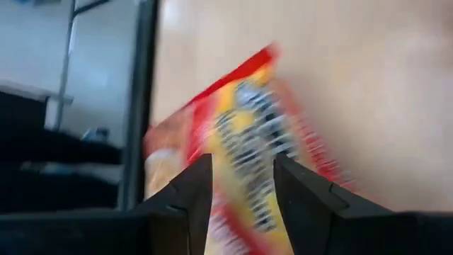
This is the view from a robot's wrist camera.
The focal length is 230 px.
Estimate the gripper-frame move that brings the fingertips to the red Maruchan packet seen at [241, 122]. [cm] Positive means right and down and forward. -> -0.2, -1.4, 2.2
